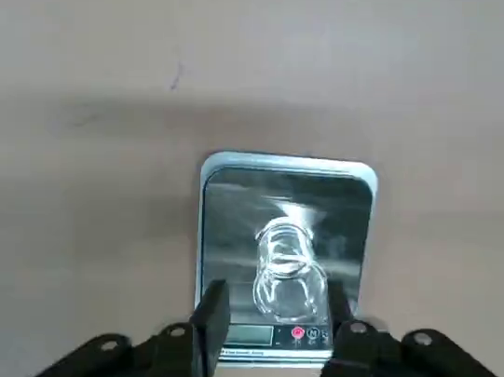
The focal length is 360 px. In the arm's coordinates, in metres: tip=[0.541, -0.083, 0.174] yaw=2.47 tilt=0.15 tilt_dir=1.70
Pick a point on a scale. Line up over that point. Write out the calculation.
Scale: pixel (323, 197)
Where the gripper would land: (270, 199)
Error right in the picture ≈ 0.042 m
Error up in the picture ≈ 0.000 m
Picture right, in the arm's axes = (cos(yaw), sin(yaw)) = (cos(2.47), sin(2.47)) = (-0.783, 0.622)
Picture up, in the arm's axes = (-sin(yaw), cos(yaw)) = (-0.622, -0.783)
Move = error right * picture right + error up * picture up = 0.042 * (-0.783, 0.622) + 0.000 * (-0.622, -0.783) = (-0.033, 0.026) m
Goal = tip + move = (0.541, -0.083) + (-0.033, 0.026) = (0.508, -0.057) m
Length of the move = sqrt((-0.033)^2 + 0.026^2) = 0.042 m
Lined up to begin with (within 0.02 m)? 0.042 >= 0.02, so no
